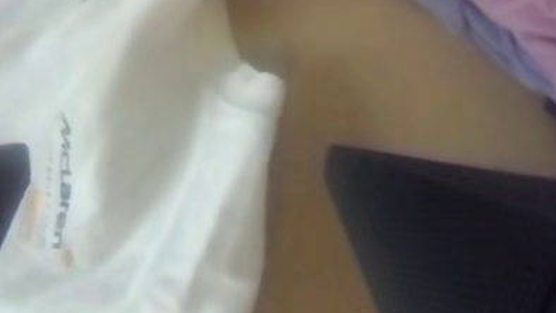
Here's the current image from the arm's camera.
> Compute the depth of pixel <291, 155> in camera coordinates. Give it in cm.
28
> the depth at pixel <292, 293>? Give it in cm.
27
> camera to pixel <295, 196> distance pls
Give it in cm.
28
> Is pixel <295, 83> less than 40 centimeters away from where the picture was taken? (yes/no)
Yes
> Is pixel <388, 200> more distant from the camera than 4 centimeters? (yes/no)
Yes
